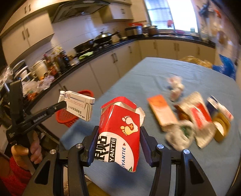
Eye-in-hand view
[request] Is the torn red carton near (120, 132) more than 7 cm wide, edge to edge?
[reply] No.
